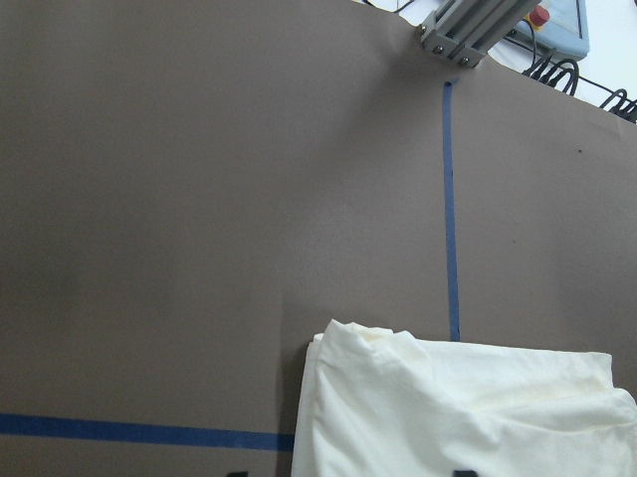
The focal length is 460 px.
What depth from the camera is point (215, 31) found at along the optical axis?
1.224 ft

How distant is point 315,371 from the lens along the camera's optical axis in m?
0.312

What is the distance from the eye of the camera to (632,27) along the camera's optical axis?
2.818ft

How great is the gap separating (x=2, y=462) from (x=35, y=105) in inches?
8.31

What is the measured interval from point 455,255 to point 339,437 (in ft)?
0.596

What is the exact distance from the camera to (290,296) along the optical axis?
0.325 meters

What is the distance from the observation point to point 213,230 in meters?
0.318

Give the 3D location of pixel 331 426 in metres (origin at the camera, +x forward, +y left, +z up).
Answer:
(0.306, -0.009, -0.123)

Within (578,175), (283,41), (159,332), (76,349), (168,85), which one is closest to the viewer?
(76,349)

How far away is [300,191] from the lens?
35.6cm

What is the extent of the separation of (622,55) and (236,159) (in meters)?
0.798

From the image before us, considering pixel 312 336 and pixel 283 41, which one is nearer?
pixel 312 336

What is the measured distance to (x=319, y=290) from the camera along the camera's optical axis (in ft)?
1.102

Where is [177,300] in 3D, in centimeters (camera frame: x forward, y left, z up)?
(29.3, 8.9, -3.8)

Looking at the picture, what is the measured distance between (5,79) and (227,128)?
0.472ft

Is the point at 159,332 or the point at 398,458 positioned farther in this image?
the point at 398,458

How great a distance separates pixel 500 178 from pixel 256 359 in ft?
0.981

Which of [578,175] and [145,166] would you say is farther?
[578,175]

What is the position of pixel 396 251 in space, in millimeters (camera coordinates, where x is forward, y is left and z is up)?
(374, -63, -9)

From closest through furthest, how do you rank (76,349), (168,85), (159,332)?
(76,349), (159,332), (168,85)

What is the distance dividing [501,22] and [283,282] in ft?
1.040

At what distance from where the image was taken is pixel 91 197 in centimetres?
29.3

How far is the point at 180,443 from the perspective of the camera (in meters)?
0.268
